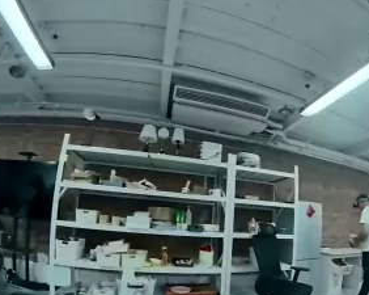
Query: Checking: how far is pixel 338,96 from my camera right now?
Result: 1.74 meters
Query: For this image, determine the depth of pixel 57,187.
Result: 2.06 meters
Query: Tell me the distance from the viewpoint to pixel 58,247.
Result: 1.86 meters
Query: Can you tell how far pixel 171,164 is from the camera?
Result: 2.55 meters
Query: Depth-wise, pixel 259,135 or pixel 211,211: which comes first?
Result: pixel 211,211
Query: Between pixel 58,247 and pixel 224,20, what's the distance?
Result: 2.83 meters
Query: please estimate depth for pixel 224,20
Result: 1.77 meters
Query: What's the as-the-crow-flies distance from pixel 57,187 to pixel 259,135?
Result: 2.98 meters
